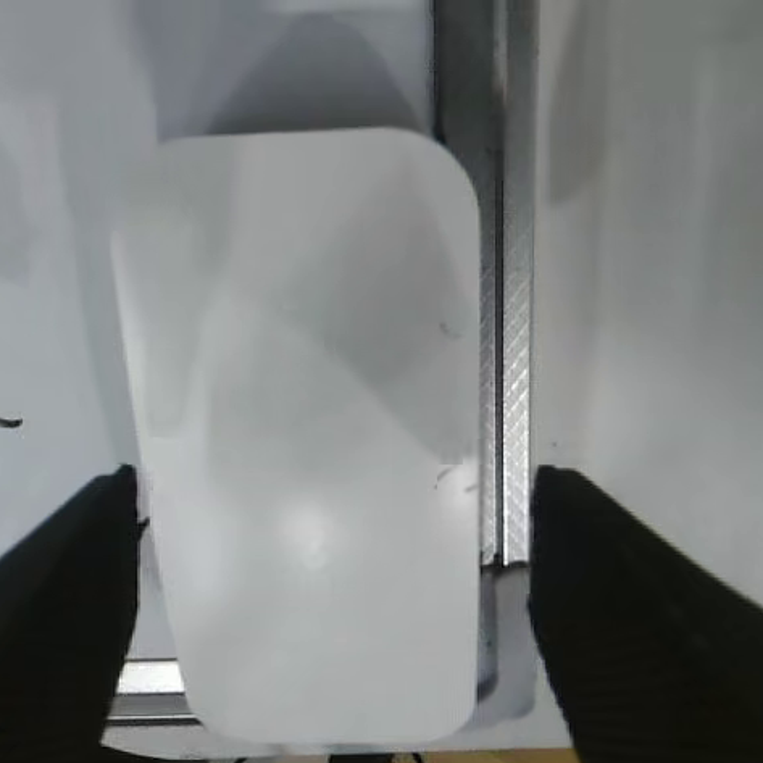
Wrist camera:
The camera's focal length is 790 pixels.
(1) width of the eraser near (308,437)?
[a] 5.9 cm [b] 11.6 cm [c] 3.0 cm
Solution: a
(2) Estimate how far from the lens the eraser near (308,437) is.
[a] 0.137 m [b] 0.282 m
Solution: a
